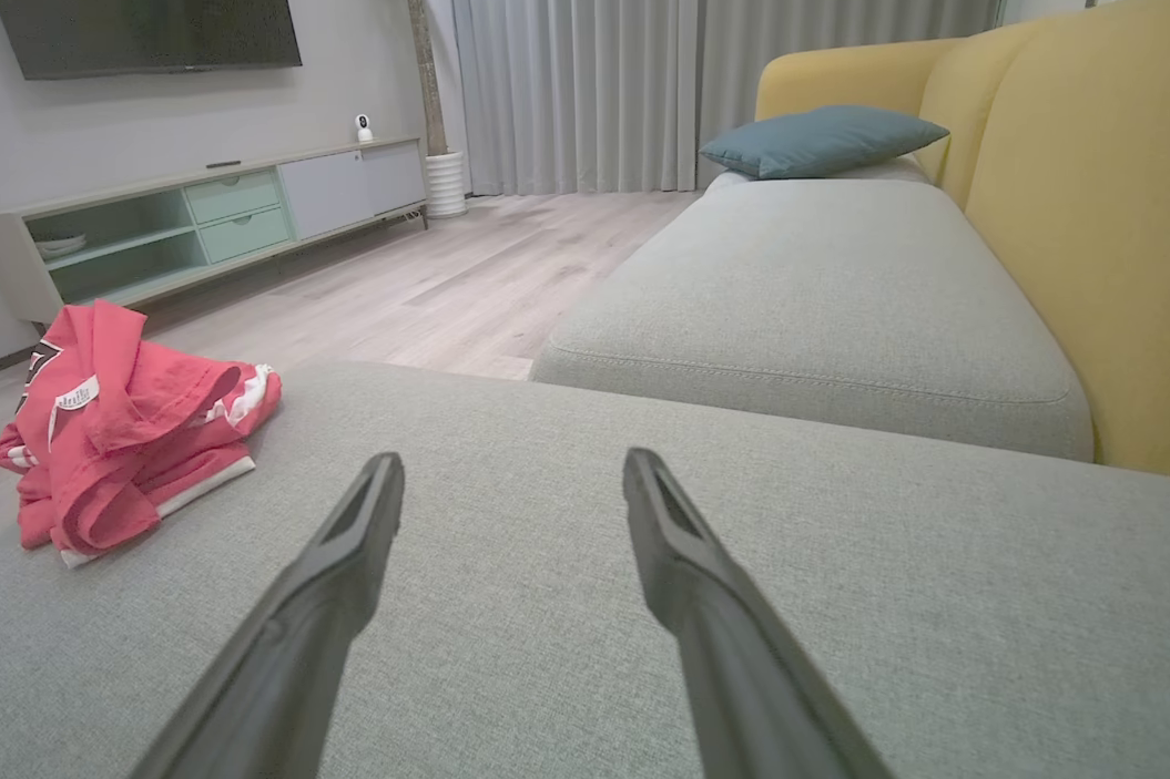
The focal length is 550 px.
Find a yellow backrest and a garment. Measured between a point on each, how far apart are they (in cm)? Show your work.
Yellow backrest: at (1102, 204), depth ≈ 54.9 cm
Garment: at (128, 434), depth ≈ 35.1 cm
Offset across the image ≈ 92.0 cm
Depth offset = 54.9 - 35.1 = 19.8 cm
Straight-line distance = √(offset across the image² + depth offset²) = √(92.0² + 19.8²) = 94.1 cm
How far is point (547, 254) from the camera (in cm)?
241.7
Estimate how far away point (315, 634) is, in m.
0.07
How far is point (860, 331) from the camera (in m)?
0.56
